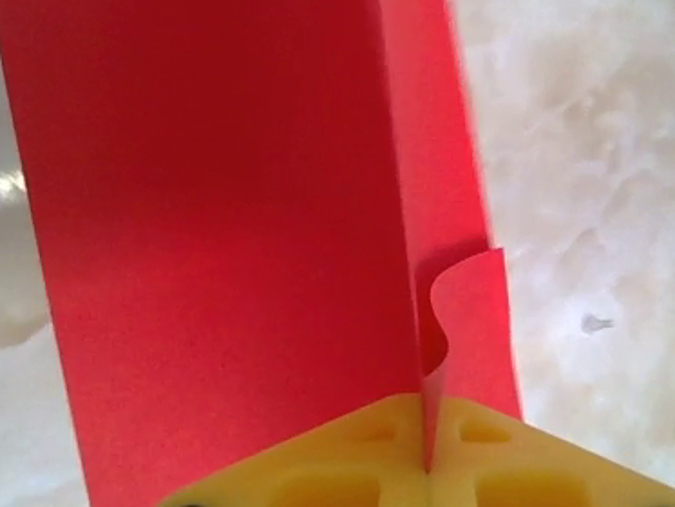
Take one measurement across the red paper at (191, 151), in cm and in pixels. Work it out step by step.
Real span ≈ 10.7 cm
Endpoints: (27, 185), (461, 96)
Apparent span = √((461 − 27)² + (185 − 96)²) = 443 px
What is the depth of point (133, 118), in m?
0.145
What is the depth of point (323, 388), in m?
0.172
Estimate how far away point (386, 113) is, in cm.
18.2
